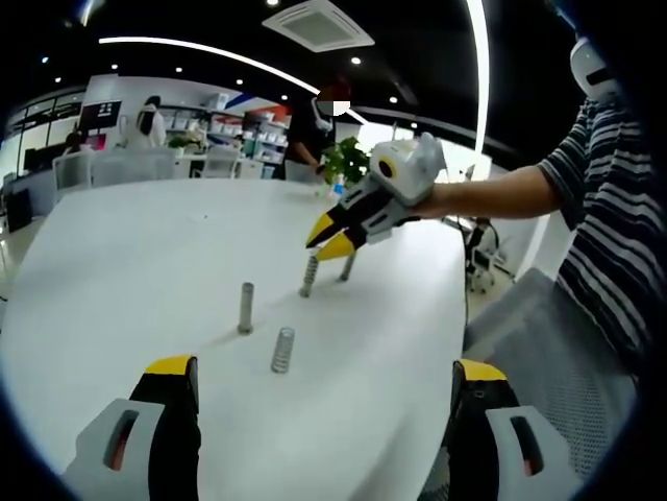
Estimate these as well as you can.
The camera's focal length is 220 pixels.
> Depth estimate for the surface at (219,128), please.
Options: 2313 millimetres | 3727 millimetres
3727 millimetres
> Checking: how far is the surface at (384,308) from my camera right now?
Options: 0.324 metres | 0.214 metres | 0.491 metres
0.324 metres
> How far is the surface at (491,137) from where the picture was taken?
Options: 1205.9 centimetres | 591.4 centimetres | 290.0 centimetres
290.0 centimetres
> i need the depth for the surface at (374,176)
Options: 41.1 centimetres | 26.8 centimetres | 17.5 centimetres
26.8 centimetres
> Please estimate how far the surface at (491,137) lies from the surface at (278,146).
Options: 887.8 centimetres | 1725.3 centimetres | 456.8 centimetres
456.8 centimetres
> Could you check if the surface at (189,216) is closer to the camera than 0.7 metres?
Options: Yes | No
Yes
